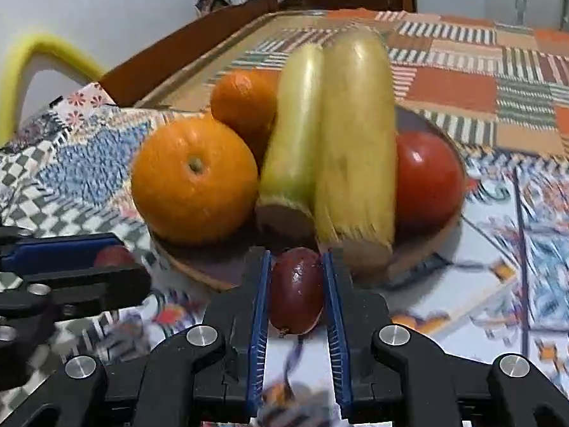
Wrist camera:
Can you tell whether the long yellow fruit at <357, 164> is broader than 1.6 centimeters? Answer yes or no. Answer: Yes
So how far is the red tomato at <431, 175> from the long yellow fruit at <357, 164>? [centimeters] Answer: 4.7 centimeters
